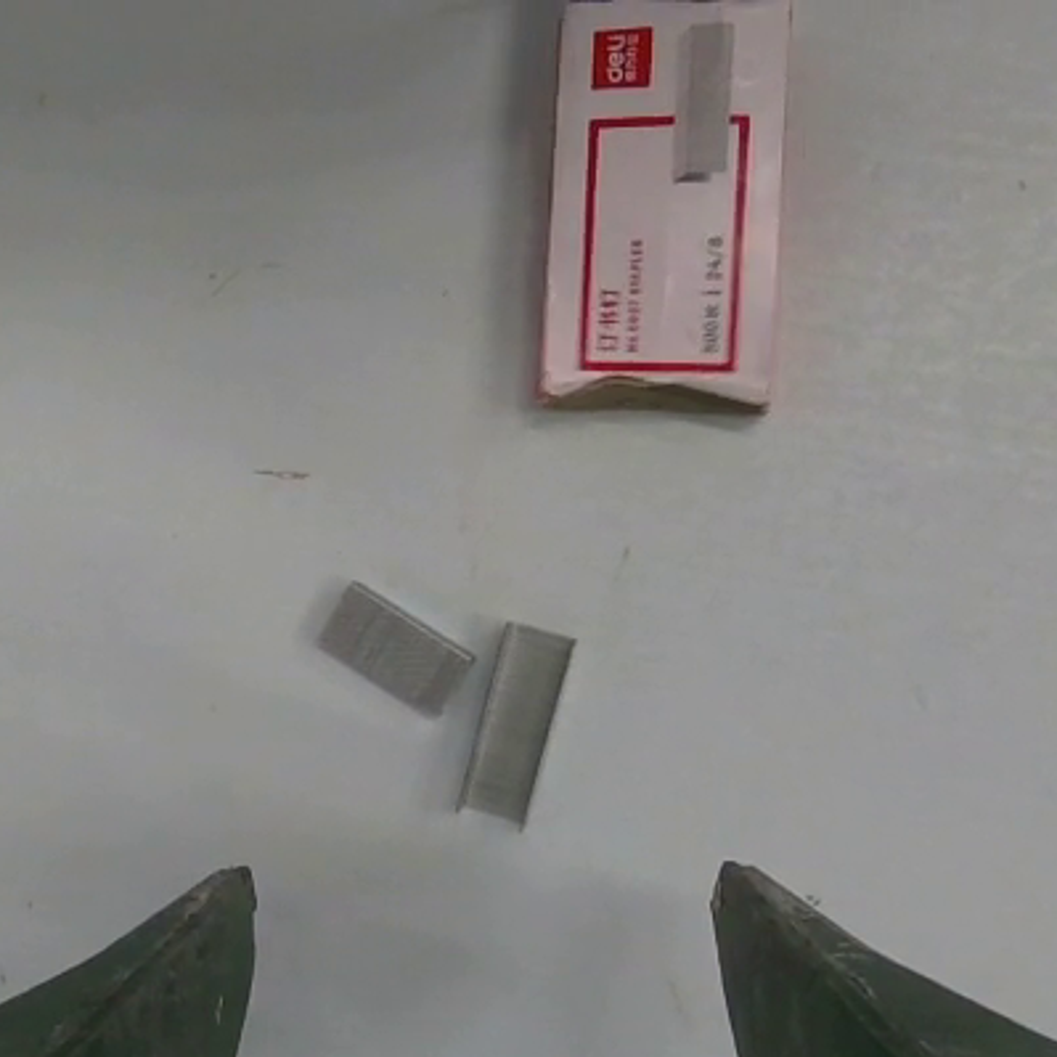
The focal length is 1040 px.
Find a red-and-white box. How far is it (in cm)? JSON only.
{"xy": [671, 104], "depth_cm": 17.6}
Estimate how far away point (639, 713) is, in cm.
18.7
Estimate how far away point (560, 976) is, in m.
0.19
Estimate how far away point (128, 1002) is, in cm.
9.4
